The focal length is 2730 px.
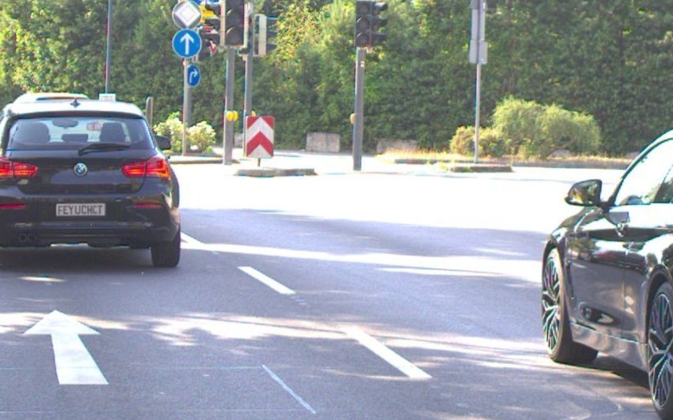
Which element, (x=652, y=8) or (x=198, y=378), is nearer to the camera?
(x=198, y=378)

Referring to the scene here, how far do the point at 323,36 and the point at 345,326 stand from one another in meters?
59.3

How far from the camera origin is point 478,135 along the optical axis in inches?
2423

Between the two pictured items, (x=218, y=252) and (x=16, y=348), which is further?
(x=218, y=252)

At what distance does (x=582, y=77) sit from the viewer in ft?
234

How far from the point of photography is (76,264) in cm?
2381

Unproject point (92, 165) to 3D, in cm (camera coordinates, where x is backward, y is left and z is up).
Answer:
(-2255, 202, 36)

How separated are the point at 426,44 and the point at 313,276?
5121 centimetres

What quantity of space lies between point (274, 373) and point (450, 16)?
58125 mm

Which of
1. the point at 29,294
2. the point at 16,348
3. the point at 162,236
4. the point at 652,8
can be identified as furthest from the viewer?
the point at 652,8

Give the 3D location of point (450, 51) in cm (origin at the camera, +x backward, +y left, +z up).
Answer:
(-7291, -304, 421)

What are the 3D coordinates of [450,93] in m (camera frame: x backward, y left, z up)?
(-72.54, -3.03, 3.07)

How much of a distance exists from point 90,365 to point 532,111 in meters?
46.0

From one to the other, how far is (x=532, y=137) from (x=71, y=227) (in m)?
39.6

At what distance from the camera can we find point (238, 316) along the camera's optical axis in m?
18.7

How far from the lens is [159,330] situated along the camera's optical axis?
1754 cm

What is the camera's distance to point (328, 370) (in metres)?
15.2

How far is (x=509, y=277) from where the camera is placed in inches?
894

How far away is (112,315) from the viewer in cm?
1870

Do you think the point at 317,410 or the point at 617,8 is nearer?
the point at 317,410

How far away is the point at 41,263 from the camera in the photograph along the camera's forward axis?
78.1ft

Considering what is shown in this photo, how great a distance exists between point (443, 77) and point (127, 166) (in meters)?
50.5

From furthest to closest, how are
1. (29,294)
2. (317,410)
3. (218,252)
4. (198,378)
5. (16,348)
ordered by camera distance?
(218,252) > (29,294) > (16,348) > (198,378) > (317,410)
